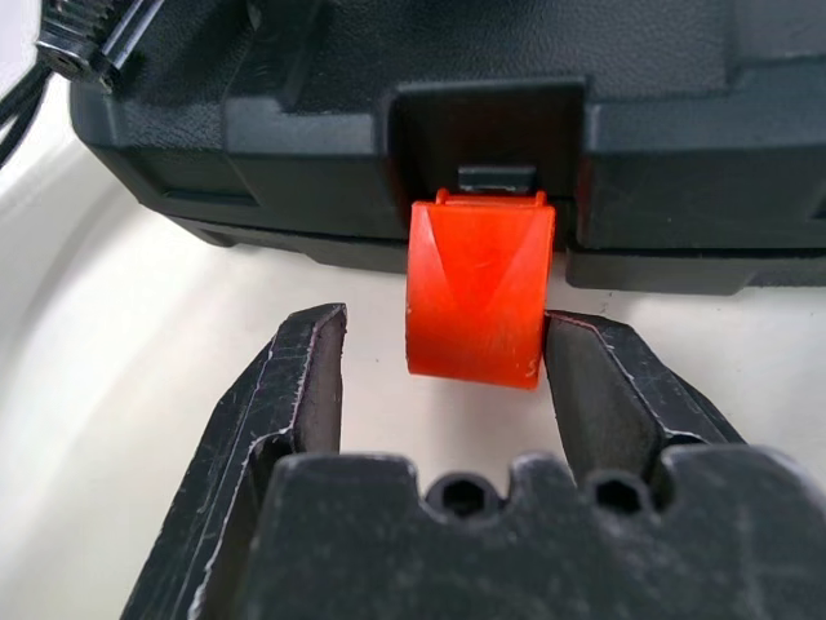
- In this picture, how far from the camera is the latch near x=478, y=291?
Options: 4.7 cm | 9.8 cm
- 9.8 cm
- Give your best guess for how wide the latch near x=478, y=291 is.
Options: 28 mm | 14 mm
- 28 mm
